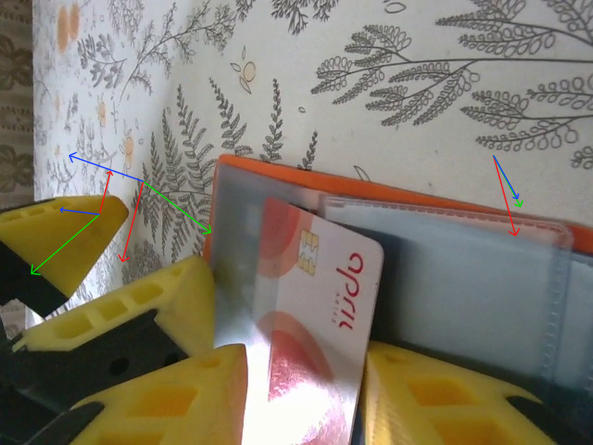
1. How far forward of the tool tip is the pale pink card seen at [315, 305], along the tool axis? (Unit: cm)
1.0
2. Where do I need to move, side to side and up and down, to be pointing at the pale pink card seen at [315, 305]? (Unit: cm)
right 0.3, up 1.0
